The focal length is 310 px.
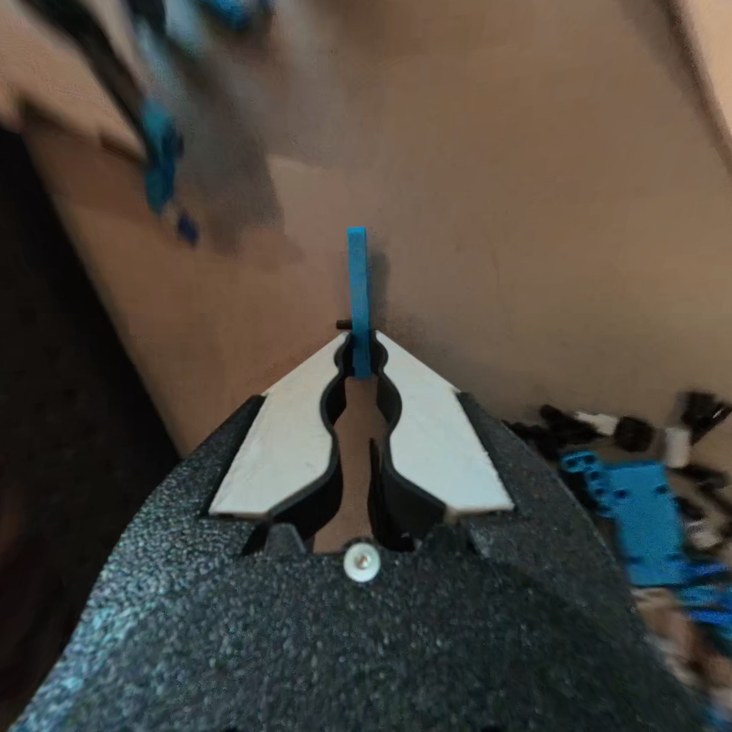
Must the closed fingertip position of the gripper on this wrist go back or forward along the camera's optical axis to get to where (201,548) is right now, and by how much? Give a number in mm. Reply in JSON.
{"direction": "back", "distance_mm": 95}

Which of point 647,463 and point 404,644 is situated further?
point 647,463

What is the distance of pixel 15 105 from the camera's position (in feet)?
0.38

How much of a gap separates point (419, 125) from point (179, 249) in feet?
0.46

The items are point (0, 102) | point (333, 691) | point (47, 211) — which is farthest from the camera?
point (47, 211)

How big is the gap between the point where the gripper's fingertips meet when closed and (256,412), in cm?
7.7

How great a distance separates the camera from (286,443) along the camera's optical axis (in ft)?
0.26

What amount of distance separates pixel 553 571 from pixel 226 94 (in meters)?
0.23

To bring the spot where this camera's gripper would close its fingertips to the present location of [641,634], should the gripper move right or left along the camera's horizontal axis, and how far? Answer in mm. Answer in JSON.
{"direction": "right", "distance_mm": 43}

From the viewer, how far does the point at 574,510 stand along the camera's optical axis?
63 millimetres

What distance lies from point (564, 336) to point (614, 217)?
0.06m

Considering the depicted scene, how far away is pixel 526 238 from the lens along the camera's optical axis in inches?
5.60

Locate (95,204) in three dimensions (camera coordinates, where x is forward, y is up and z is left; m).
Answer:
(0.178, 0.093, 0.157)

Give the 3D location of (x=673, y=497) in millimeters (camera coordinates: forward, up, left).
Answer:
(142, -61, -142)

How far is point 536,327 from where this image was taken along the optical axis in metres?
0.15

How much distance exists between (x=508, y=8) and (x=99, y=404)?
0.28m

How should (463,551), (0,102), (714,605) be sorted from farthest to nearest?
(714,605) → (0,102) → (463,551)

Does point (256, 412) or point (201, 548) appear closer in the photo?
point (201, 548)

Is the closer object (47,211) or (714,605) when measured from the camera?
(714,605)

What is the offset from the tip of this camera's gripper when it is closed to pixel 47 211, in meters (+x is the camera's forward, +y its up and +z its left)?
(0.027, 0.075, 0.185)

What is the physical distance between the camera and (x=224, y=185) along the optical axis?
0.538 ft

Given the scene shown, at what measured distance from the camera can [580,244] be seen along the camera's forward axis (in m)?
0.14

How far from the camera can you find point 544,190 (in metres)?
0.14

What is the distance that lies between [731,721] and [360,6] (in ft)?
1.22

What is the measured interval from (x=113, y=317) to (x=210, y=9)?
0.17 metres

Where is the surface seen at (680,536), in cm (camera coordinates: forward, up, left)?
(13.7, -7.6, -14.0)

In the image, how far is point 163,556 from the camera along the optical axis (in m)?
0.06
